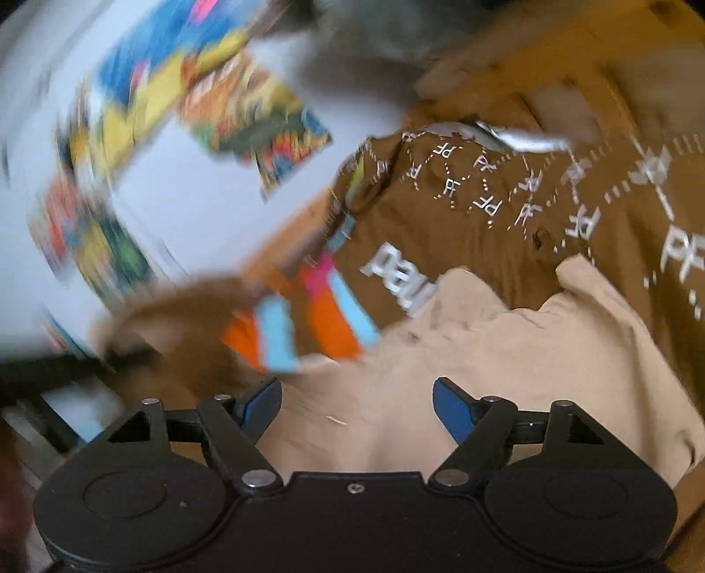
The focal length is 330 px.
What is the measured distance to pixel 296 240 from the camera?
29.91 inches

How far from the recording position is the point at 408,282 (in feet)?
1.593

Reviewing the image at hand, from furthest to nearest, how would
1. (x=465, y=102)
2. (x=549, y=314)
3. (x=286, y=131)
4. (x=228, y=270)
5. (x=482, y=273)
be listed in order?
1. (x=228, y=270)
2. (x=286, y=131)
3. (x=465, y=102)
4. (x=482, y=273)
5. (x=549, y=314)

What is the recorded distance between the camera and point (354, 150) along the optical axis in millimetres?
761

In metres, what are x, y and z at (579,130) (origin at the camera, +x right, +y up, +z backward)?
(0.302, 0.238, -0.326)

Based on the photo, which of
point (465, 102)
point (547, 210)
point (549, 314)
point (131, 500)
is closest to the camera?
point (131, 500)

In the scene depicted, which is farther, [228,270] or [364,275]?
[228,270]

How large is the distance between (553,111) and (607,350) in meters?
0.380

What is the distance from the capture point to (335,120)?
730 mm

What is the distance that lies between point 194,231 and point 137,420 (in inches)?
32.97

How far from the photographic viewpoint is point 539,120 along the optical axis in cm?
39.3

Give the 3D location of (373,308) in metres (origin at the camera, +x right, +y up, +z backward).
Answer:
(0.025, -0.005, -0.508)

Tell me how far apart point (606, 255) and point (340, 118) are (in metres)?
0.734

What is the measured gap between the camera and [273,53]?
2.120 feet

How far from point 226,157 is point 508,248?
0.722 meters

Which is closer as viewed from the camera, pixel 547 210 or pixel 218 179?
pixel 547 210

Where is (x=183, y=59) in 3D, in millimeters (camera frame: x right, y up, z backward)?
(-467, 661, -609)

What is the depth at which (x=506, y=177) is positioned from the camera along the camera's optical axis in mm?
378

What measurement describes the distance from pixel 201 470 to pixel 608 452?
0.290 feet

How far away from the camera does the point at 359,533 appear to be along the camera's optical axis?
4.3 cm

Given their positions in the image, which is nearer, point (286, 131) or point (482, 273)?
point (482, 273)

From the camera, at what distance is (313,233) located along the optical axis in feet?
2.486

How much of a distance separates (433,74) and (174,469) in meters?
0.730
